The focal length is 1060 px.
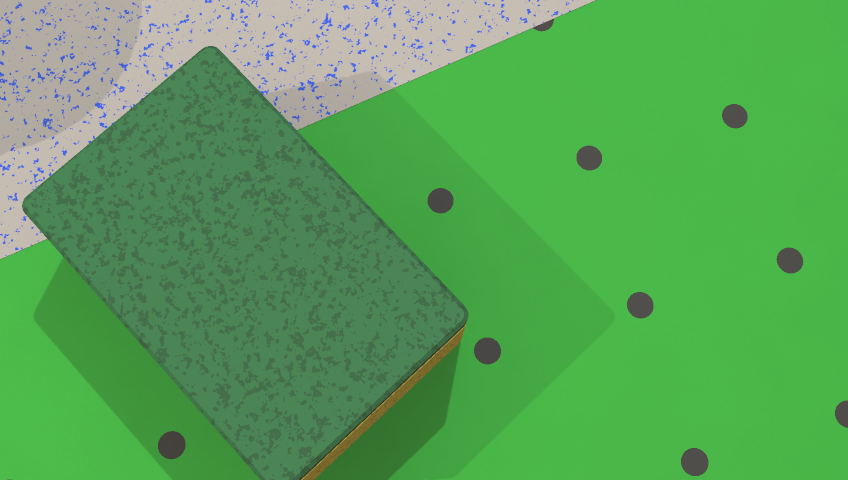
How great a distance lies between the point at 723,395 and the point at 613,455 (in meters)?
0.033

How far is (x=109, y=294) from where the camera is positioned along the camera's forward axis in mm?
239

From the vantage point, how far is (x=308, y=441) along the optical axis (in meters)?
0.232

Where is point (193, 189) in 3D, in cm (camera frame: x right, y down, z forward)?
(-5.3, -1.2, 24.5)

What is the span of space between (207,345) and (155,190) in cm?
3.8

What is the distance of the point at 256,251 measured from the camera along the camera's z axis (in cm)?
24.2

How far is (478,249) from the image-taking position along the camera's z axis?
0.281 m

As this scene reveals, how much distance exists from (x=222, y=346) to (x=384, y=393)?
0.038 metres

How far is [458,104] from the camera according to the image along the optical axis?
11.43 inches

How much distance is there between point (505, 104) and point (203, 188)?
0.295 ft

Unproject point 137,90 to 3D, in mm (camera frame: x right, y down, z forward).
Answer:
(-78, -41, 290)

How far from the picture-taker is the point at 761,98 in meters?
0.291

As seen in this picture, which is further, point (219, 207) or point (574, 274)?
point (574, 274)

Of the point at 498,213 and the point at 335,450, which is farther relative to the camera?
the point at 498,213

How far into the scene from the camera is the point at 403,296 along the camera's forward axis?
9.43 inches

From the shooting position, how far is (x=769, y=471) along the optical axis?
0.883 feet
